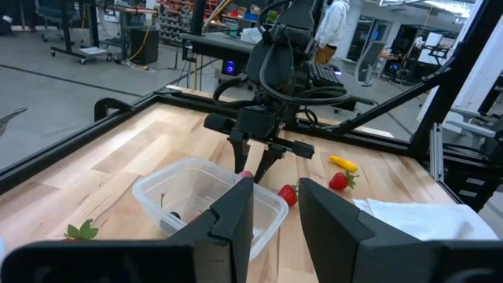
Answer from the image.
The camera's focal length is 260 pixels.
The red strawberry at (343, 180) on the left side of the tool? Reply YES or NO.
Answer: NO.
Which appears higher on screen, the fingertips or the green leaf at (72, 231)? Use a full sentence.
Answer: The fingertips are higher in the camera image.
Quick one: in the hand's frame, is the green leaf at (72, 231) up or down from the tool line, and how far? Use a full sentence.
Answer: The TCP, moving up or down in the tool frame to center on the green leaf at (72, 231), needs to go 138 mm down.
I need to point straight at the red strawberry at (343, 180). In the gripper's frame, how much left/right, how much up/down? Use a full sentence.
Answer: To line the gripper up with the red strawberry at (343, 180) in its own frame, it should move 156 mm to the right and 171 mm down.
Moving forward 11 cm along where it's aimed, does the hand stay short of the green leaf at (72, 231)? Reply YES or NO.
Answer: YES.
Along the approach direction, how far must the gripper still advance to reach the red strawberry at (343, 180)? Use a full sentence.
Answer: The remaining forward travel before the fingers are even with the red strawberry at (343, 180) is 328 mm.
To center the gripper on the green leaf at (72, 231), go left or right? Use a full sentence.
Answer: The green leaf at (72, 231) is positioned to the gripper's left.
